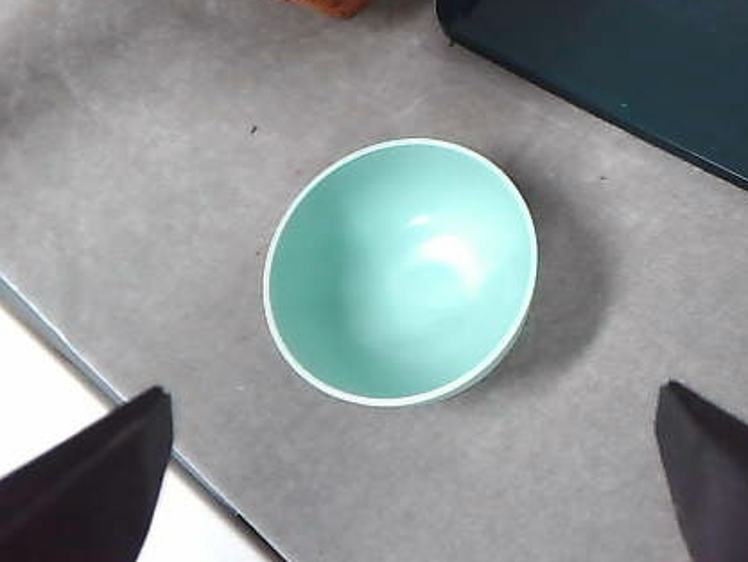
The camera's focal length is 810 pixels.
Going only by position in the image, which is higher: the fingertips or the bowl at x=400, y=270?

the bowl at x=400, y=270

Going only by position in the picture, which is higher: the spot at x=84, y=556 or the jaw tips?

the jaw tips

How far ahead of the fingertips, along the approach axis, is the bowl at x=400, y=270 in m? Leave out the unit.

0.254

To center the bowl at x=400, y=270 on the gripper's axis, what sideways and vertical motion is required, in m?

left by 0.007, then down by 0.095

